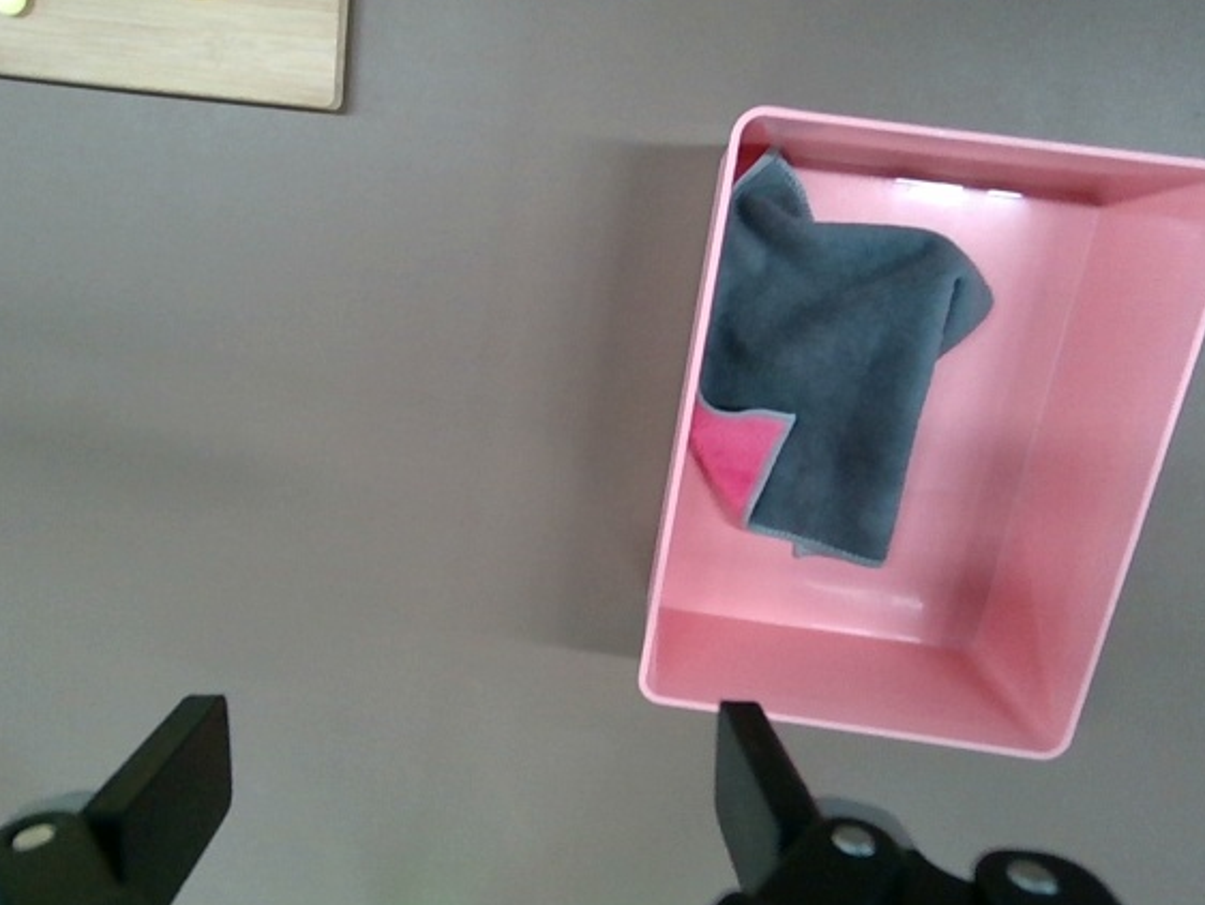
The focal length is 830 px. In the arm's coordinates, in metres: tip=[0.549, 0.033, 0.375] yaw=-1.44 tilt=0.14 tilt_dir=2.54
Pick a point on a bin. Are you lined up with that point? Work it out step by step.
Bin: at (1103, 545)
Spot straight below the gripper: (567, 384)
Gap right in the picture ≈ 0.293 m
Gap up in the picture ≈ -0.075 m
Picture right, in the arm's axes = (cos(yaw), sin(yaw)) = (cos(-1.44), sin(-1.44)) = (0.130, -0.991)
Picture up, in the arm's axes = (-sin(yaw), cos(yaw)) = (0.991, 0.130)
Move = gap right · picture right + gap up · picture up = 0.293 · (0.130, -0.991) + (-0.075) · (0.991, 0.130) = (-0.036, -0.300) m
New position = tip + move = (0.549, 0.033) + (-0.036, -0.300) = (0.513, -0.267) m
Length of the move = √((-0.036)² + (-0.300)²) = 0.302 m
Lined up (within 0.02 m)? 0.302 ≥ 0.02, so no
